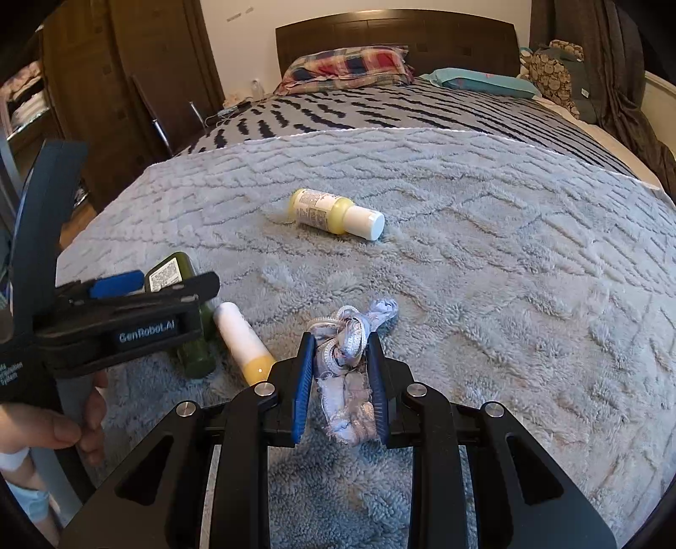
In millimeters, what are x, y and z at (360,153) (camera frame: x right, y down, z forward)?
(32, -174, 334)

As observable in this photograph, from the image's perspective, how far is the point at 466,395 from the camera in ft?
0.367

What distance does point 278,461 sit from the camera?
0.106m

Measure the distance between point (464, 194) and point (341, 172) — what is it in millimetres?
146

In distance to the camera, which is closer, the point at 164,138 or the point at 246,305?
the point at 246,305

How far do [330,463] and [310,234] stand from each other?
176 millimetres

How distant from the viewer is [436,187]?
24.5 centimetres

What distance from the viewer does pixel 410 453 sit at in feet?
0.325

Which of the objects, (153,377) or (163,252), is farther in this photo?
(163,252)

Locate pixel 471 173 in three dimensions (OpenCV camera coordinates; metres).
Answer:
(0.155, -0.120, 0.255)

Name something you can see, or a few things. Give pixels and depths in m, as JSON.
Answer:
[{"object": "fluffy grey blanket", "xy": [507, 275], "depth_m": 0.157}, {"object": "white cap", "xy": [364, 222], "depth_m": 0.192}]

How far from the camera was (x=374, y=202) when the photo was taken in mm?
241

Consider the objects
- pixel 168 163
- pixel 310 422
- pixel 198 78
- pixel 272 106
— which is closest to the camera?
pixel 310 422

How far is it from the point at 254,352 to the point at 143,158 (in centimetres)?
156.3

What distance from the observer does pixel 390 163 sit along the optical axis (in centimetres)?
29.6

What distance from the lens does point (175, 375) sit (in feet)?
0.482

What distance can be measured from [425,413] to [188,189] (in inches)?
17.34

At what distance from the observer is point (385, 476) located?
0.093 meters
